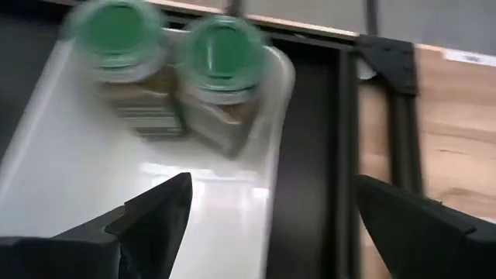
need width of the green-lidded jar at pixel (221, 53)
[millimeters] Around 41 millimeters.
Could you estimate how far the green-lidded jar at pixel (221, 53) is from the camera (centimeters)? Around 12.1 centimeters.
